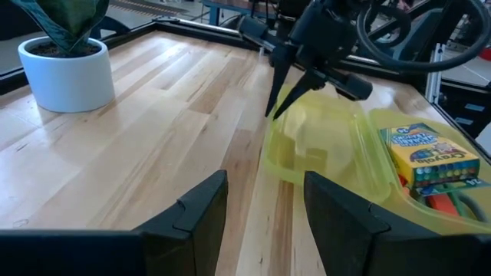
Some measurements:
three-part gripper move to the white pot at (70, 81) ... 23.0 centimeters to the left, 1.9 centimeters up and 21.5 centimeters forward
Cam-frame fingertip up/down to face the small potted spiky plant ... up
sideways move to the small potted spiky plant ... 23.8 centimeters to the left
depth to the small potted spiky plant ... 30.4 centimeters
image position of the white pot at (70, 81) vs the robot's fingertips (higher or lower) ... higher
